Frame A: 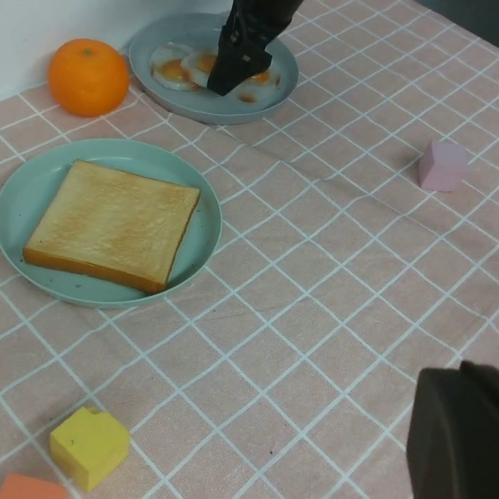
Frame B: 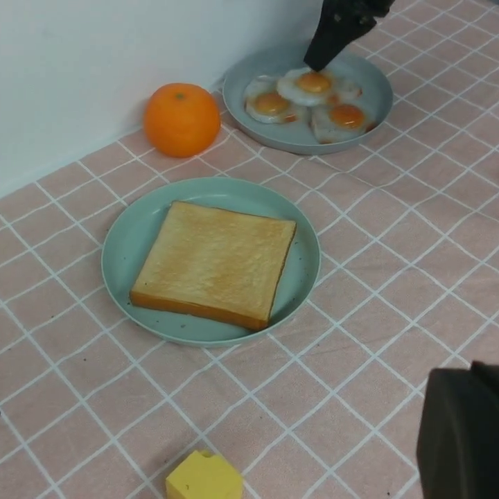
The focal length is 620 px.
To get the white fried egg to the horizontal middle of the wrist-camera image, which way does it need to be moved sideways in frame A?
Right.
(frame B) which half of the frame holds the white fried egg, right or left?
Right.
